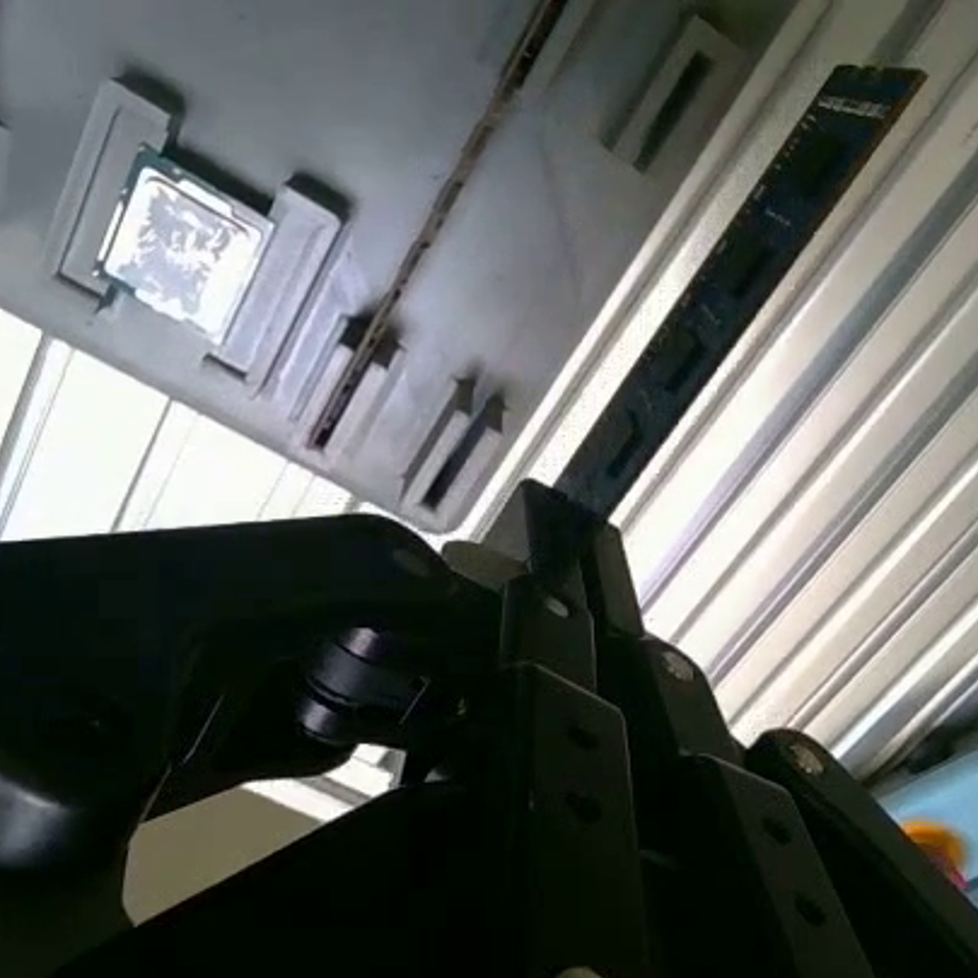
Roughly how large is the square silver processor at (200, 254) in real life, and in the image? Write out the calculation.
True size: about 3.6 cm
Endpoints: (117, 213), (249, 279)
Size in the image = sqrt((249 - 117)^2 + (279 - 213)^2) = 148 px
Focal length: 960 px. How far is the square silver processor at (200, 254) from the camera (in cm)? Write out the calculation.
Depth = focal length * true size / size in the image = 960 * 3.6 / 148 = 23.4 cm
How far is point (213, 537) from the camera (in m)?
0.096
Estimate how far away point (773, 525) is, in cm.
31.0
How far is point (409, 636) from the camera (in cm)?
10.3
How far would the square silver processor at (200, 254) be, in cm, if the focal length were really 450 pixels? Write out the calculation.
Depth = focal length * true size / size in the image = 450 * 3.6 / 148 = 10.9 cm
